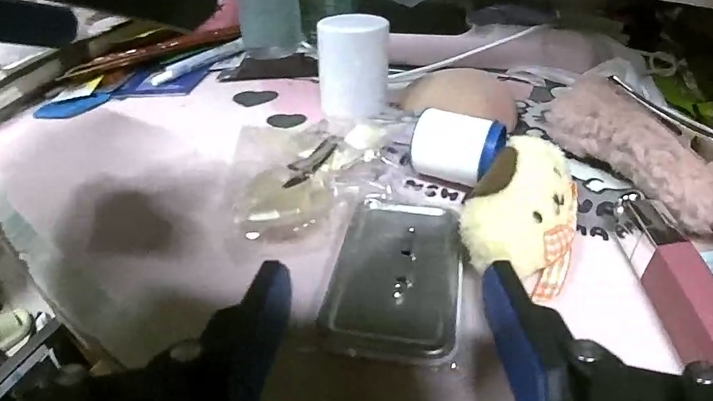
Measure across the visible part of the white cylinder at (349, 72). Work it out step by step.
True size ≈ 3.8 cm
Endpoints: (318, 72), (388, 72)
Apparent size = 388 - 318 = 70 px
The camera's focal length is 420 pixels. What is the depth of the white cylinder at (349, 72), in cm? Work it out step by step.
Depth = focal length × true size / apparent size = 420 × 3.8 / 70 = 22.8 cm
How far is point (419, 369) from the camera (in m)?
0.11
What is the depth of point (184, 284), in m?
0.13
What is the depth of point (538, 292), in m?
0.12
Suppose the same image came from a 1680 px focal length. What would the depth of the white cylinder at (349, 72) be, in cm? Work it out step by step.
Depth = focal length × true size / apparent size = 1680 × 3.8 / 70 = 91.2 cm
